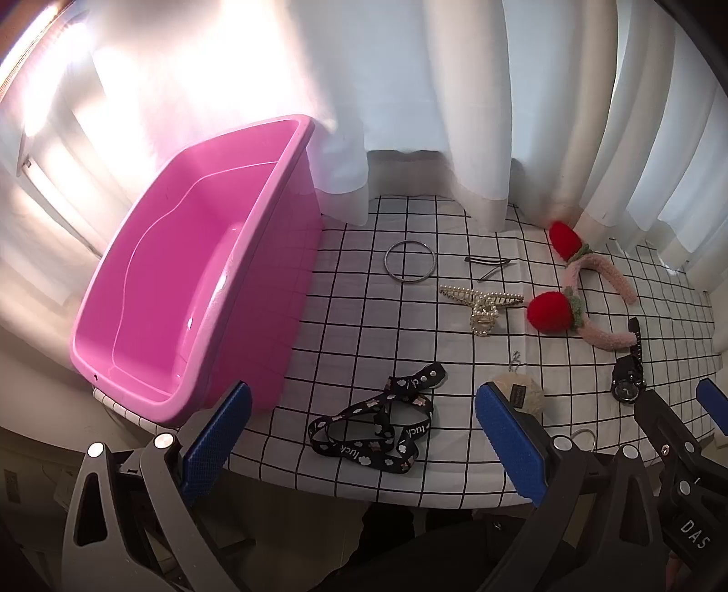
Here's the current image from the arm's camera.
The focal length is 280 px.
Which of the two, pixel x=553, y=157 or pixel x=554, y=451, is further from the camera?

pixel x=553, y=157

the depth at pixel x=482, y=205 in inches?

13.9

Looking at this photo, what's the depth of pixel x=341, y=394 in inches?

12.7

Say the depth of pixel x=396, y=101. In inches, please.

12.2

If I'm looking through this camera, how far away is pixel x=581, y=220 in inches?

12.9

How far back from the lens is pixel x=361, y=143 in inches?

12.7

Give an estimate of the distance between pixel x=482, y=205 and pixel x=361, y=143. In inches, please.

7.4

